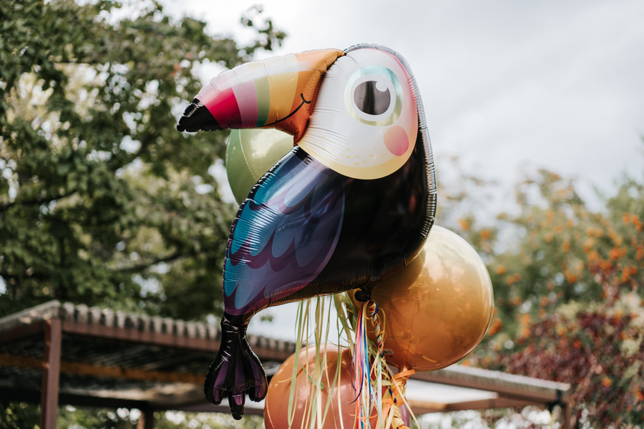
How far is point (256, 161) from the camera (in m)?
2.06
